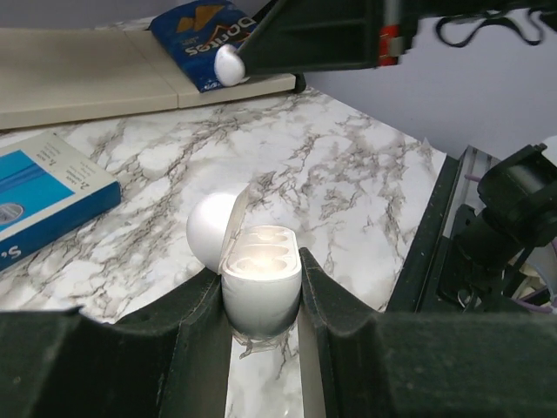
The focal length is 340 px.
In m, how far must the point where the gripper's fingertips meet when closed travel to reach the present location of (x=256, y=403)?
0.179

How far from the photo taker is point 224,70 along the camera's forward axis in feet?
0.665

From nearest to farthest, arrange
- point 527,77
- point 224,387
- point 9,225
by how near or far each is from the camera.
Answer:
point 224,387 < point 9,225 < point 527,77

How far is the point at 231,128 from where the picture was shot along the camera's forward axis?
52.9cm

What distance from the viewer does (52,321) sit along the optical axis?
0.035 meters

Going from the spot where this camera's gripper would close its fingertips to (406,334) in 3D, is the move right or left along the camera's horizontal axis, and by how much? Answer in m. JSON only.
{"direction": "right", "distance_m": 0.019}

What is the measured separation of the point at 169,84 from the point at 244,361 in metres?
0.430

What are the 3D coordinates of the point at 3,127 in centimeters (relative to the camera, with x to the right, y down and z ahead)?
(-32.9, -10.1, 40.0)

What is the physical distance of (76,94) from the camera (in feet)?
1.481

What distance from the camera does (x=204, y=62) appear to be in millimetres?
553

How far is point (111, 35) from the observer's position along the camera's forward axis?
0.603 meters

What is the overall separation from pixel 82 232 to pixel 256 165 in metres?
0.232

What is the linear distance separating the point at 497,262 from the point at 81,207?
471 mm

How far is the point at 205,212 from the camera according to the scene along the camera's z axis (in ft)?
0.325

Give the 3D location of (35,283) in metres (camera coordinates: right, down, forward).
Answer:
(-0.213, 0.061, 0.292)

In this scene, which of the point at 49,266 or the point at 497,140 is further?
the point at 497,140

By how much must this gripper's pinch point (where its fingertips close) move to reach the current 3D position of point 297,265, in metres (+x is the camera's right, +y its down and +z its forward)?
(0.011, -0.003, -0.045)

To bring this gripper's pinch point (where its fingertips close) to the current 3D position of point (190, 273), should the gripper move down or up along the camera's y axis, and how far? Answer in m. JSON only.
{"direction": "down", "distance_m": 0.041}

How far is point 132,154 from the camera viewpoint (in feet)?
1.430

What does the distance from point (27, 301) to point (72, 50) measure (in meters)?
0.429

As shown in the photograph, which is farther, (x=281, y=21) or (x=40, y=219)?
(x=40, y=219)

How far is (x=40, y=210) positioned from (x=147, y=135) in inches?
7.64

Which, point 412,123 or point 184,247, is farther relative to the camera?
point 412,123

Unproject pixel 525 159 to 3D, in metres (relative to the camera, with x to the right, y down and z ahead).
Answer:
(0.254, -0.056, 0.351)

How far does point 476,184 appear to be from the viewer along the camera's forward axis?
1.919ft

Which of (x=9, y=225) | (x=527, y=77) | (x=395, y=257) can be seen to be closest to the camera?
(x=9, y=225)

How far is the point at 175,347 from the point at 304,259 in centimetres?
6.8
